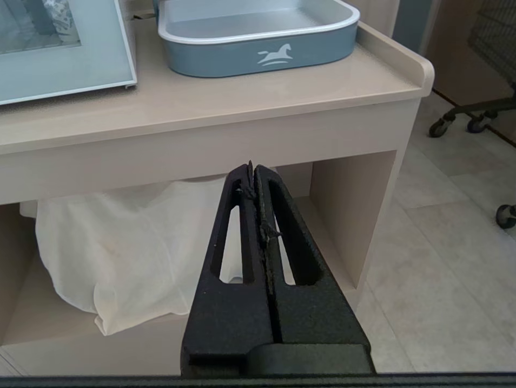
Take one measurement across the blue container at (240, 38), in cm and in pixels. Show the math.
Actual span ≈ 31.2 cm
Opposite edges: (163, 38), (355, 38)
Apparent span = 355 − 163 = 192 px
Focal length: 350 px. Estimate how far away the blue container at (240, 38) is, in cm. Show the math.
Distance = focal length × actual span ÷ apparent span = 350 × 31.2 ÷ 192 = 56.9 cm
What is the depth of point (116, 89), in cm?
55.1
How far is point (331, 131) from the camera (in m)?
0.516
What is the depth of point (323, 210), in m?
0.939
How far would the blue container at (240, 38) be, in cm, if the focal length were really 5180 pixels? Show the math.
Distance = focal length × actual span ÷ apparent span = 5180 × 31.2 ÷ 192 = 841.8 cm
